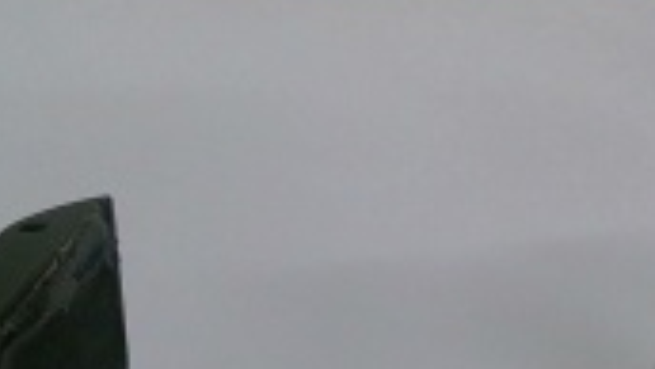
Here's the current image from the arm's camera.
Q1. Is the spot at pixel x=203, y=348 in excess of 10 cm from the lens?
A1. yes

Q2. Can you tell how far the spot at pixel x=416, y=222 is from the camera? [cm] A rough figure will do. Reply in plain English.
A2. The z-distance from the camera to the spot at pixel x=416, y=222 is 26 cm.

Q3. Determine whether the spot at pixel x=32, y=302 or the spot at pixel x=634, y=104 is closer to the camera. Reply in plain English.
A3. Looking at the spot at pixel x=32, y=302 and the spot at pixel x=634, y=104, what sits nearer the lens is the spot at pixel x=32, y=302.

